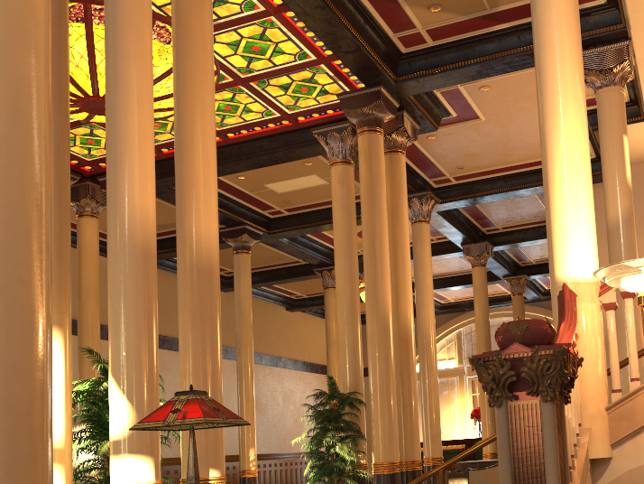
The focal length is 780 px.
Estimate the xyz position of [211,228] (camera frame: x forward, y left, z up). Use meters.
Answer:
(6.98, 0.93, 0.09)

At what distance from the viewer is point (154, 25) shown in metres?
9.81

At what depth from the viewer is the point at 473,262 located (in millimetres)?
18570

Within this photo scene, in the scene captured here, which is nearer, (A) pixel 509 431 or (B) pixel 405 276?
(A) pixel 509 431

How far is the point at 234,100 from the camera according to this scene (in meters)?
12.0

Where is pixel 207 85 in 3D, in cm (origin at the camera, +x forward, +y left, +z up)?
(732, 99, 132)

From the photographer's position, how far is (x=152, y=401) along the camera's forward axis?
19.3 ft

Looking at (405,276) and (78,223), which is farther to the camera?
(78,223)

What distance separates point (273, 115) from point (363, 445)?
5133 mm

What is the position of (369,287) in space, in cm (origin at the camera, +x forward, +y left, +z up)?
(1042, -63, -60)

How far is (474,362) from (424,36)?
290 inches

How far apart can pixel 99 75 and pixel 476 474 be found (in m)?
8.25

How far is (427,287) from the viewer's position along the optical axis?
14.6 meters

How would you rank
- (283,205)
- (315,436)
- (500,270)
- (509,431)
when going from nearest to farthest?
(509,431) < (315,436) < (283,205) < (500,270)

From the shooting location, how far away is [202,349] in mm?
6639

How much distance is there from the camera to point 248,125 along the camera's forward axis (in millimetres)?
12710

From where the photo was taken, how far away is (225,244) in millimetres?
18020

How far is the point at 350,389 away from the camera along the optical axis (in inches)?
437

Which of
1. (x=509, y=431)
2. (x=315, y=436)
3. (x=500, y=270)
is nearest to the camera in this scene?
(x=509, y=431)

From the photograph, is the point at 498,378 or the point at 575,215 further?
the point at 575,215

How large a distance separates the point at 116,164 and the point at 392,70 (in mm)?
5327

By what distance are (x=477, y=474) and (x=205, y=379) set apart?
25.1 feet

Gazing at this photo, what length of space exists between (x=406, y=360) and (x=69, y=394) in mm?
5509
